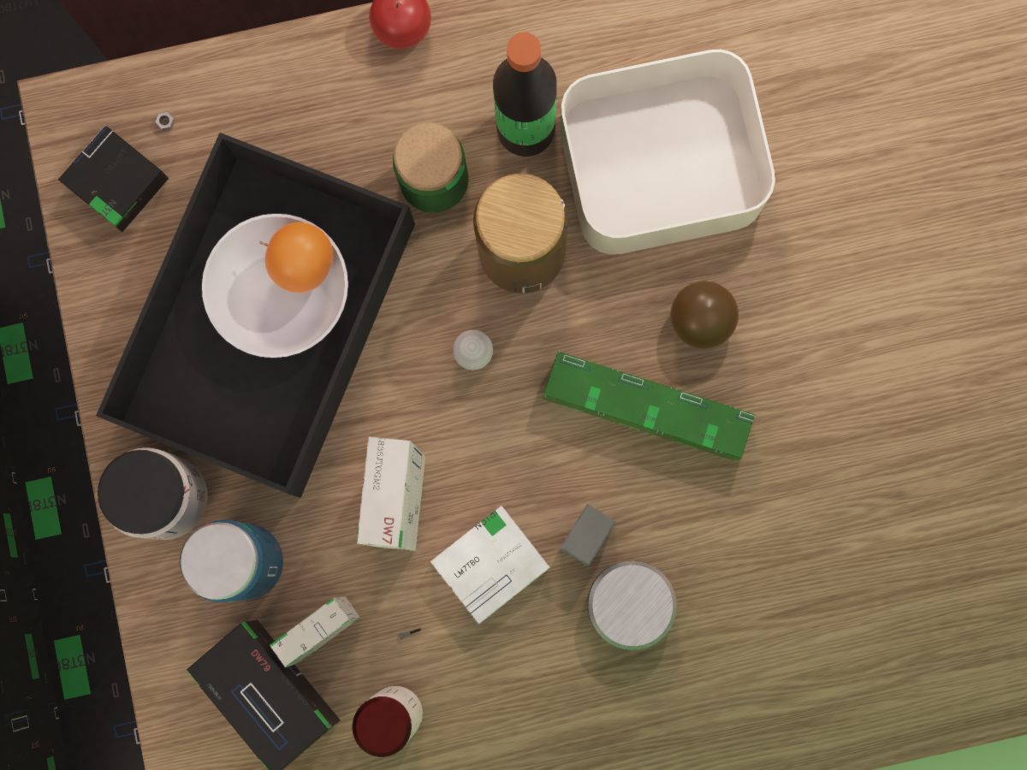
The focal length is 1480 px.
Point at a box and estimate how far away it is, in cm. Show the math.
Pixel: (649, 406)
Edge pixels: (549, 375), (747, 438)
Apparent span = √((747 - 549)² + (438 - 375)²) = 208 px
True span ≈ 20.2 cm
Depth = focal length · true span / apparent span = 1480 · 20.2 / 208 = 143.7 cm
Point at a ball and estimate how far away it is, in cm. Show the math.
Pixel: (472, 349)
Edge pixels: (458, 363), (486, 335)
Apparent span = √((486 - 458)² + (363 - 335)²) = 40 px
True span ≈ 3.9 cm
Depth = focal length · true span / apparent span = 1480 · 3.9 / 40 = 144.3 cm
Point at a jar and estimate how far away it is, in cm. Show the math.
Pixel: (520, 233)
Edge pixels: (475, 233), (566, 233)
Apparent span = 566 - 475 = 91 px
True span ≈ 8.4 cm
Depth = focal length · true span / apparent span = 1480 · 8.4 / 91 = 136.6 cm
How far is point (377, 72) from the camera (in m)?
1.529
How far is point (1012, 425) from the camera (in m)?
1.471
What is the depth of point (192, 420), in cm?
148.3
